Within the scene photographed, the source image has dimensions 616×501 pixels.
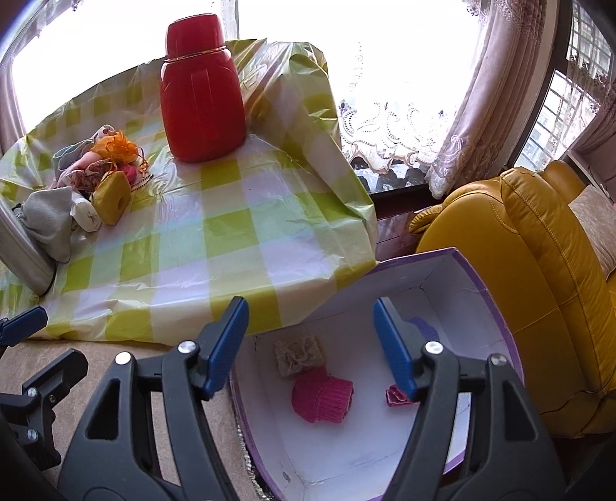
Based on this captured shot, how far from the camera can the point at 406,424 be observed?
0.234m

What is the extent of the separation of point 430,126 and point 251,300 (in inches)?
46.43

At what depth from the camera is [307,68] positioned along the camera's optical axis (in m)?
0.265

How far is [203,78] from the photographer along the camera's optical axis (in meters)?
0.221

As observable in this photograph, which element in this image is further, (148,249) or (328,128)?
(328,128)

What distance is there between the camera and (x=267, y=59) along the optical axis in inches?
12.88

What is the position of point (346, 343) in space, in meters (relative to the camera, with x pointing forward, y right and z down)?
(0.306, 0.048, 0.145)

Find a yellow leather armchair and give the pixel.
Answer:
(520,261)

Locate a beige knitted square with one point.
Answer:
(298, 355)

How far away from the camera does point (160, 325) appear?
6.18 inches

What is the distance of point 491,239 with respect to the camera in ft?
1.375

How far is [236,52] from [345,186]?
0.501 m

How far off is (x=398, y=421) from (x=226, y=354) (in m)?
0.298

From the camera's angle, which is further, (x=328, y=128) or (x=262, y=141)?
(x=262, y=141)

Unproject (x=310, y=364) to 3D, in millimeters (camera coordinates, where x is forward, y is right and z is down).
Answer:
(267, -2, 155)

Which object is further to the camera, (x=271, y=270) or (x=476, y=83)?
(x=476, y=83)

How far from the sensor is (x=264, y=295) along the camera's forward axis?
0.192 metres

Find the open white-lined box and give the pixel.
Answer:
(347, 455)

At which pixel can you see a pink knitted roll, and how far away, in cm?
[322,393], 23.0 cm

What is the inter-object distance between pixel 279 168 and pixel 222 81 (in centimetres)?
15.2

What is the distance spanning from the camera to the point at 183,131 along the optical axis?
275 mm
